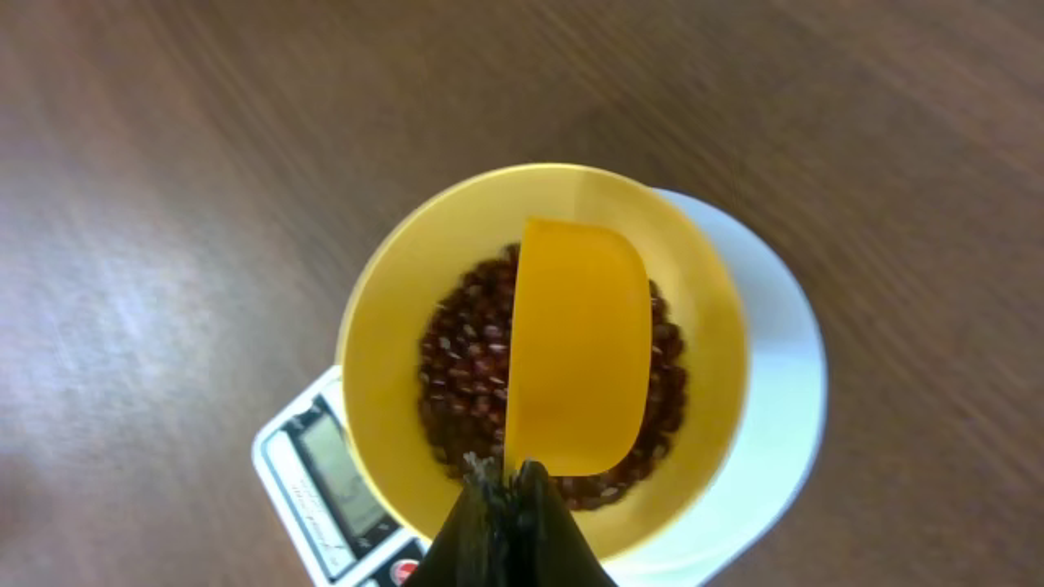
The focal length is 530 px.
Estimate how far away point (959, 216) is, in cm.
22.3
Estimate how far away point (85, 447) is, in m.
0.267
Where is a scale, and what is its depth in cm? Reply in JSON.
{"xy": [356, 548], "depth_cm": 20.9}
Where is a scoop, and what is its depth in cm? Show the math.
Position in the image: (581, 320)
Edge pixels: (572, 474), (589, 225)
Apparent size = √((589 - 572)² + (474 - 225)²) = 250 px
Real size ≈ 5.6 cm
Depth = focal length × real size / apparent size = 530 × 5.6 / 250 = 11.9 cm
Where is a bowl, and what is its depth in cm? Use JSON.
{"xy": [454, 233], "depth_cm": 17.9}
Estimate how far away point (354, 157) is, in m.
0.292
